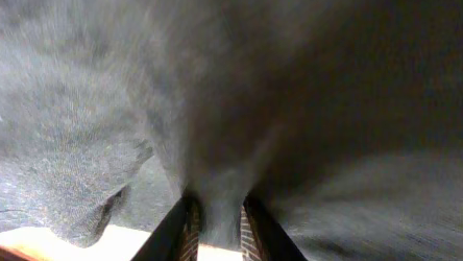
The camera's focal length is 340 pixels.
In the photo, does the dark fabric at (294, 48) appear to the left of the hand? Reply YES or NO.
NO.
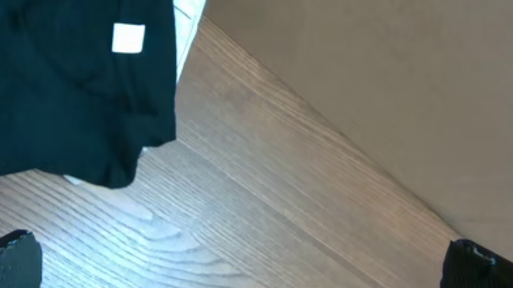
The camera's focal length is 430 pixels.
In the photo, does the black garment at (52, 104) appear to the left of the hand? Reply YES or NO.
YES.
